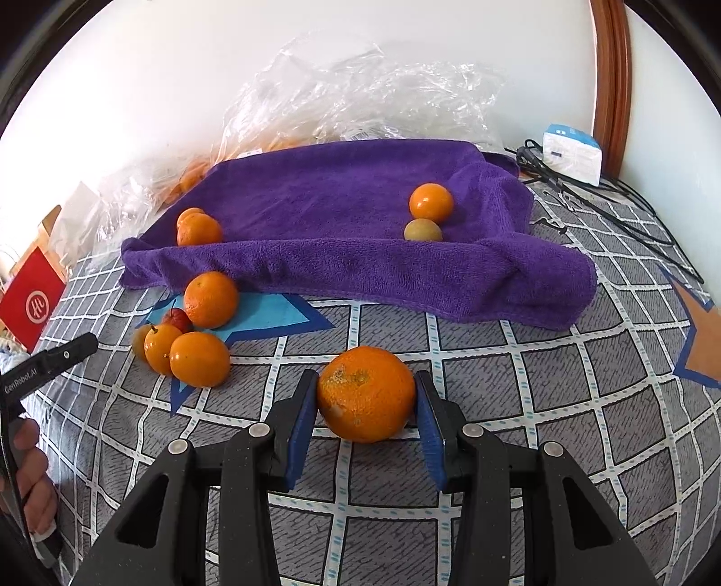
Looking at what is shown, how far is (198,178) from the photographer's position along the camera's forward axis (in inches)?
14.64

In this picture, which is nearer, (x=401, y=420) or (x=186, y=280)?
(x=401, y=420)

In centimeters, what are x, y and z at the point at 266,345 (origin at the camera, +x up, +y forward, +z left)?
(-2.3, 15.5, 5.8)

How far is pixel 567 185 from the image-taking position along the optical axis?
0.837 feet

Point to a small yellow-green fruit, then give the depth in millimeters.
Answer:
(423,231), 171 millimeters

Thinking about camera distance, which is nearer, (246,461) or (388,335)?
(246,461)

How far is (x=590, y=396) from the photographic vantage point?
10.2cm

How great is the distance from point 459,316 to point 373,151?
23.2cm

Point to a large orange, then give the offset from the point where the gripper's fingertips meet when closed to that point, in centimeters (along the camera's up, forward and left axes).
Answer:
(366, 392), offset (0.6, -3.3, 0.1)

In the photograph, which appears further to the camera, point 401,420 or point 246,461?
point 401,420

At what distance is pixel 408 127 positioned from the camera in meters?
0.312

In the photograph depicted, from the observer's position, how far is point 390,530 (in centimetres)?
8.4

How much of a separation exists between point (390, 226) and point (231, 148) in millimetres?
338

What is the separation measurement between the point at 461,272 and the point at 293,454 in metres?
0.111

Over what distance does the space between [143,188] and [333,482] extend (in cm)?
47.5

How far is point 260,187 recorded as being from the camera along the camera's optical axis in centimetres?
30.1

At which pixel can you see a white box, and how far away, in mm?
[571, 153], 249 mm

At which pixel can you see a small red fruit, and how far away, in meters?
(178, 319), 0.156 meters

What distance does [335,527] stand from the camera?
0.086 metres

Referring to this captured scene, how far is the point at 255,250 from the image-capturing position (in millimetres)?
158

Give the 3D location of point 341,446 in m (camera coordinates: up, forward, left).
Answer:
(-0.061, 0.111, 0.011)

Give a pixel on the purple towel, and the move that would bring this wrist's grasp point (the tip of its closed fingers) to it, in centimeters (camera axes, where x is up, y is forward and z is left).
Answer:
(341, 212), offset (11.9, 10.2, 2.2)
